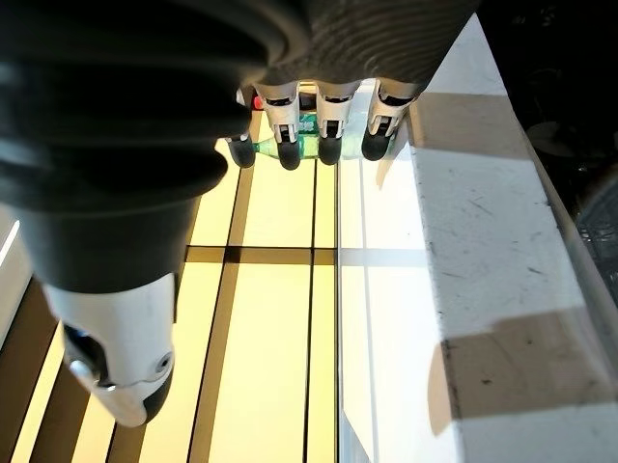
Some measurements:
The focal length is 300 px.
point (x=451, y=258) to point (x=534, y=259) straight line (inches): 0.8
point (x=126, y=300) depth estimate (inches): 2.7
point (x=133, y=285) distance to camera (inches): 2.6
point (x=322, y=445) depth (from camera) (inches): 19.8
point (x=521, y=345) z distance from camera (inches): 2.7
